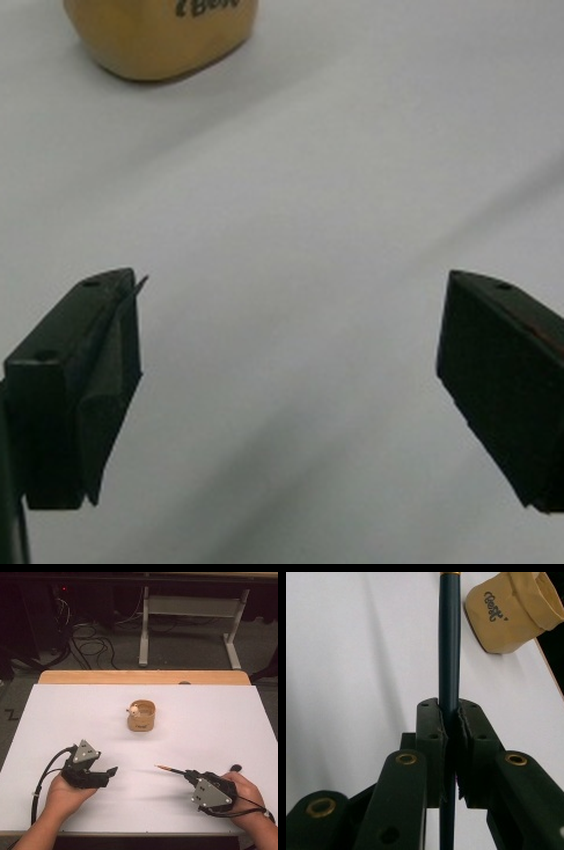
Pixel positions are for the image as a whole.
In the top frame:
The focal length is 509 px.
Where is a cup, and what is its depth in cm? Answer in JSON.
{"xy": [158, 36], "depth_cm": 19.8}
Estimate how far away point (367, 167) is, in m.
0.20
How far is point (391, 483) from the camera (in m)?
0.13
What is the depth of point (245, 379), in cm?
14.7
